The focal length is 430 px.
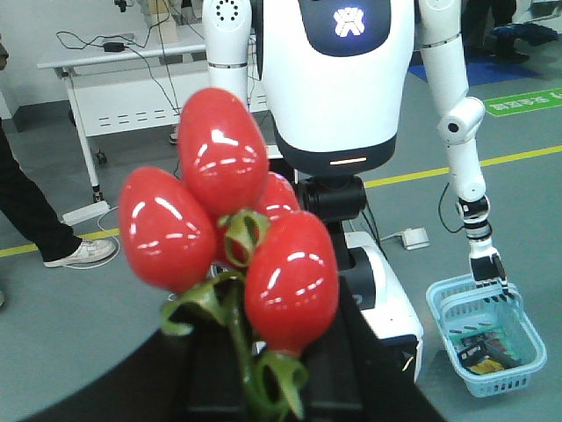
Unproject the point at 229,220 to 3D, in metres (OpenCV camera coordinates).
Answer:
(-0.009, 0.006, 0.094)

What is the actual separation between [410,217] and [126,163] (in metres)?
1.784

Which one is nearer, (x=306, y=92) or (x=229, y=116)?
(x=229, y=116)

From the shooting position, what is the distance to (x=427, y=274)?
5.947ft

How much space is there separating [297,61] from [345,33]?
9.9 centimetres

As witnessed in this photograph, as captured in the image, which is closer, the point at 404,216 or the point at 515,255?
the point at 515,255

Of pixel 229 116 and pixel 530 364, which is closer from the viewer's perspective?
pixel 229 116

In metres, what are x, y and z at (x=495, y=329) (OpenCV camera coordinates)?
(0.739, 0.450, 1.433)

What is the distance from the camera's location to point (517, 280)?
1735 millimetres

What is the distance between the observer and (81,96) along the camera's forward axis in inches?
88.12

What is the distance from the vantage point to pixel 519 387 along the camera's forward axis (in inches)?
49.88

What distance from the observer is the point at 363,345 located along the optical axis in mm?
91

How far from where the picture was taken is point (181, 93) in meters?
2.330

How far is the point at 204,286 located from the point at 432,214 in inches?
86.42

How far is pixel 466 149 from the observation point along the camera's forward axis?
1.058m

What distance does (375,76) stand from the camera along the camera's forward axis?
0.836m

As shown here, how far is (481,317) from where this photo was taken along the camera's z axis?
1477mm

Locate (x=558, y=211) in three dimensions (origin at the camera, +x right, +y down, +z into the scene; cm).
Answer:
(136.5, 9.2, 207.2)

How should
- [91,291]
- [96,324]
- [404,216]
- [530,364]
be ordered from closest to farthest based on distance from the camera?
[530,364]
[96,324]
[91,291]
[404,216]

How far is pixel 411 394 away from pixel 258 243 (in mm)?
39

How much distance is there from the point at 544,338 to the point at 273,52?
1388mm

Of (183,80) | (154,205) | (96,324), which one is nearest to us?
(154,205)

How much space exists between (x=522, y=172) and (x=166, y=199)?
2.673 metres
